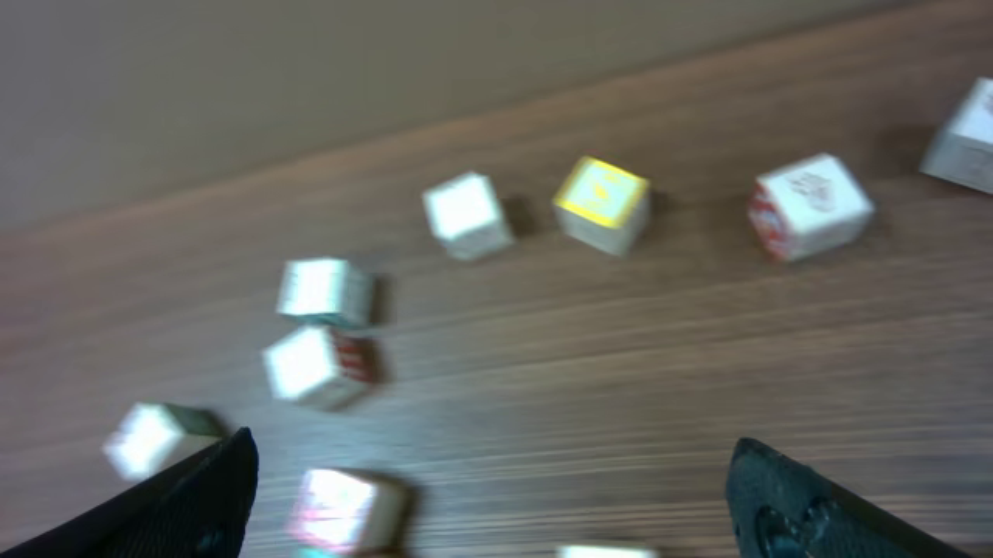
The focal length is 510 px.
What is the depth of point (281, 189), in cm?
34.3
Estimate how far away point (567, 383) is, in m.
0.24
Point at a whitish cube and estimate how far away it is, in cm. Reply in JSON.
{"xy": [601, 200], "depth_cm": 23.5}
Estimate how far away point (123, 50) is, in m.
0.27
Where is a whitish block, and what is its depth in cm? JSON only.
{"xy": [812, 210], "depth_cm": 20.6}
